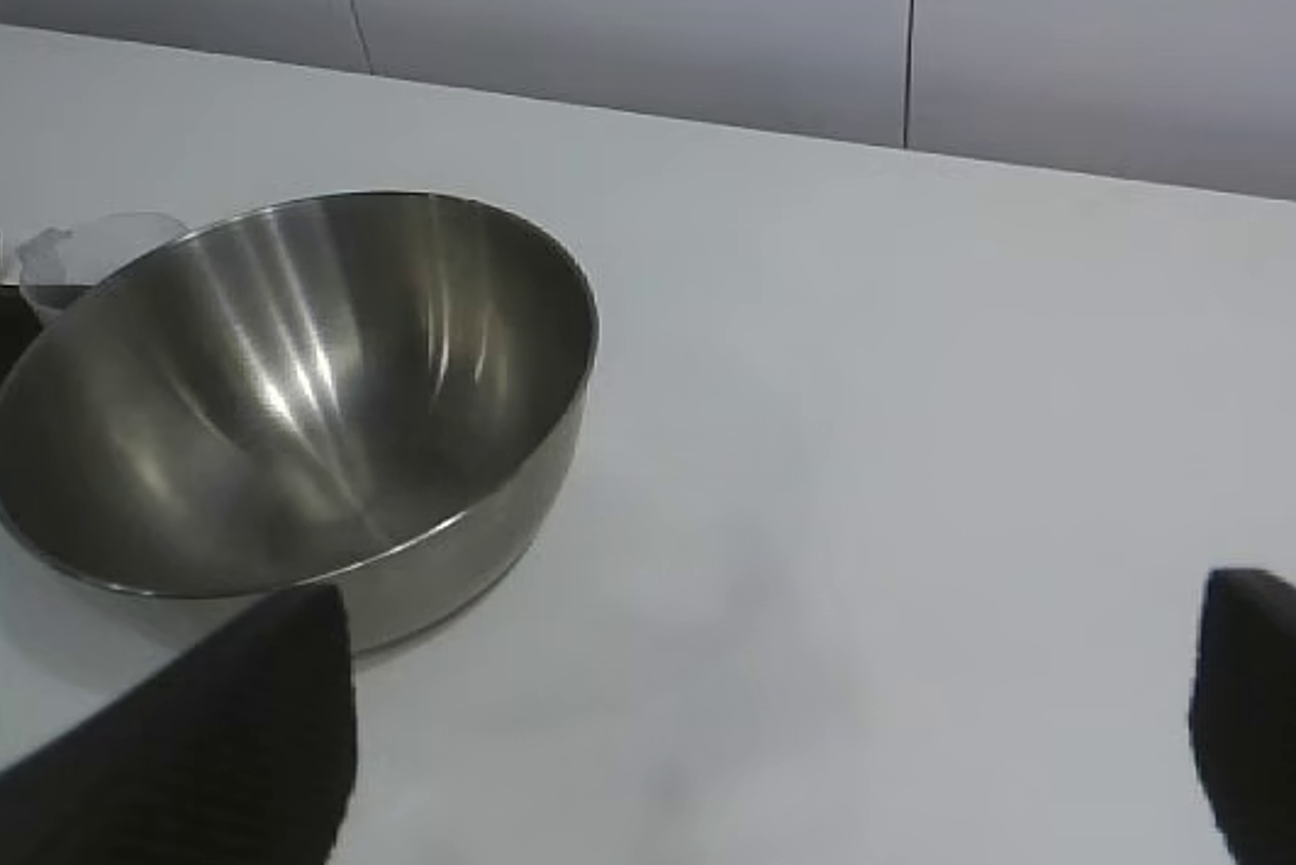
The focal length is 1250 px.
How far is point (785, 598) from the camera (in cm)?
47.5
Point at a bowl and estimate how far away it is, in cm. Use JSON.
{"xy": [327, 388], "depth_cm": 53.4}
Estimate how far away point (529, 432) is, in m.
0.514
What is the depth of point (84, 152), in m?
0.750
